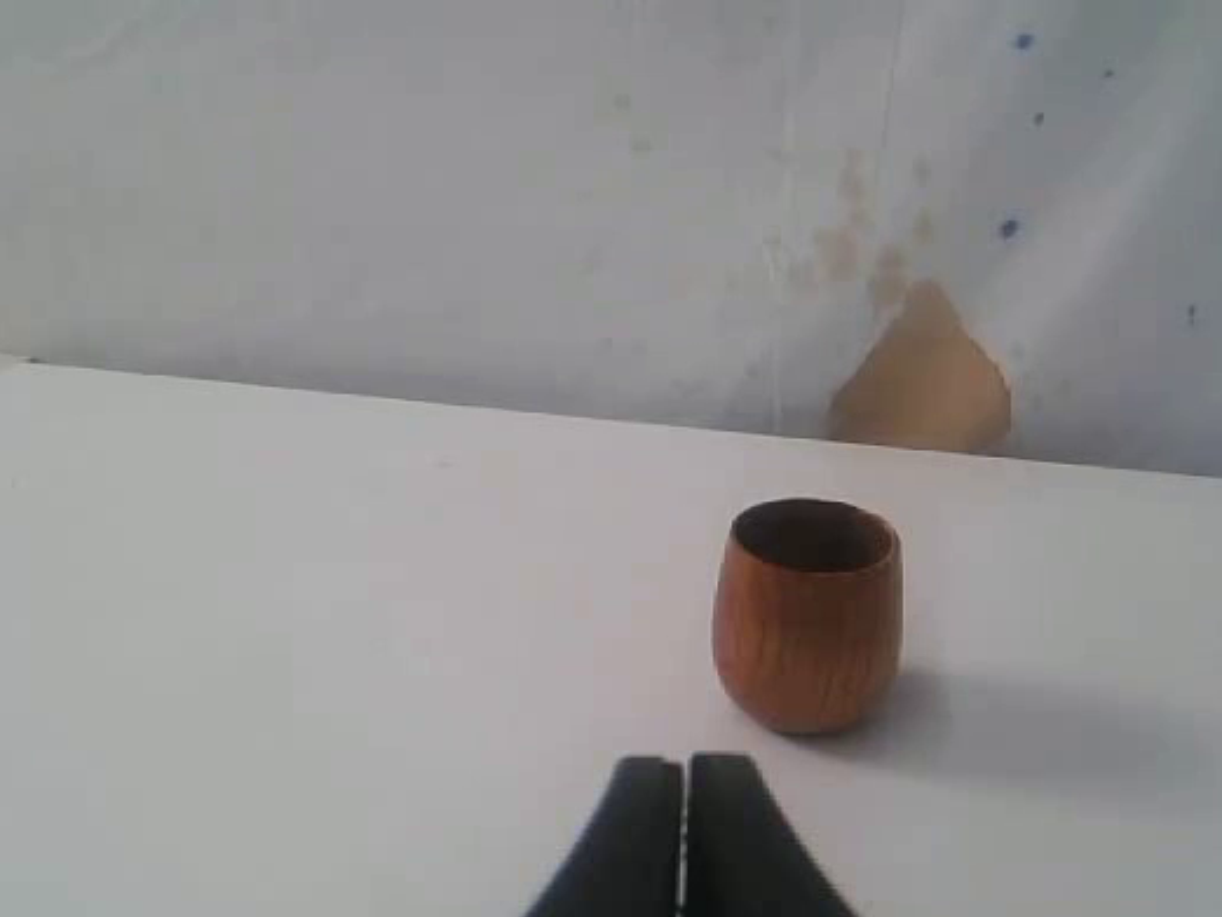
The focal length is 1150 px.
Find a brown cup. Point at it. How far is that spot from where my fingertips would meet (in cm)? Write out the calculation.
Where the fingertips would meet: pixel (680, 819), depth ≈ 12.0 cm
Brown cup: pixel (805, 632), depth ≈ 42.6 cm
Ahead = object depth - fingertip depth = 42.6 - 12.0 = 30.6 cm
Right of the fingertips ≈ 5.0 cm
Down from the fingertips ≈ 1.3 cm
Total distance = sqrt(ahead^2 + right^2 + down^2) = sqrt(30.6^2 + 5.0^2 + 1.3^2) = 31.0 cm
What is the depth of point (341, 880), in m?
0.38
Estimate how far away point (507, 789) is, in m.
0.43
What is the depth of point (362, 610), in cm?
53.8
